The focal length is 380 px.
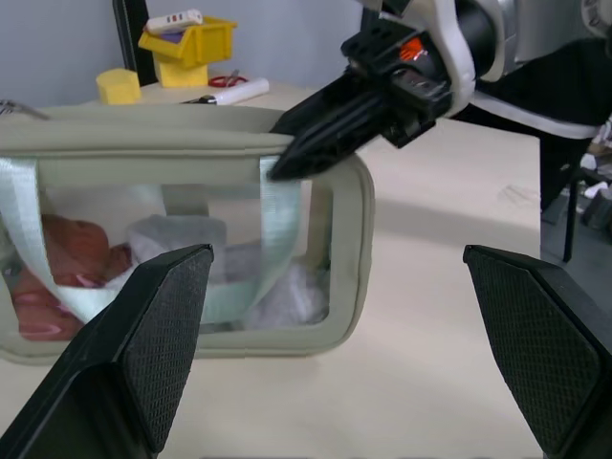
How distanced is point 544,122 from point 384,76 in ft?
2.610

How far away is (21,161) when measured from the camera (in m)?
0.188

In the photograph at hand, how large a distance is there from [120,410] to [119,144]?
16.1 centimetres

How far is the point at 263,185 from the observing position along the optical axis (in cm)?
20.6

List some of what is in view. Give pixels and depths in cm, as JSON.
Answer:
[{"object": "pouch", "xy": [191, 144], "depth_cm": 19.3}]

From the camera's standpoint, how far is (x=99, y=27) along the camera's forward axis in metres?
0.865

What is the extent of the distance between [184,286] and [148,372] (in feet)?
0.069

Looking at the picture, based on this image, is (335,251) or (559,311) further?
(335,251)

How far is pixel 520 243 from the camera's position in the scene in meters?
0.418

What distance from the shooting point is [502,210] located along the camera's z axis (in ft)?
1.558

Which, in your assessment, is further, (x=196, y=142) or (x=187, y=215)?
(x=187, y=215)

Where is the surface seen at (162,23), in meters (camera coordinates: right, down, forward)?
(-0.285, -0.417, 0.738)

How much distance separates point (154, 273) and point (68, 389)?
0.027 m

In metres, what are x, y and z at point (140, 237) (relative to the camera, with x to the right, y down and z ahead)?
(-0.106, 0.003, 0.240)

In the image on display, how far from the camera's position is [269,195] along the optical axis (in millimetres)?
208

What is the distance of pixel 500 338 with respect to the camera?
0.085 m

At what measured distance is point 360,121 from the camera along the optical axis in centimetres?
19.3

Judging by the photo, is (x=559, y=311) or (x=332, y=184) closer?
(x=559, y=311)
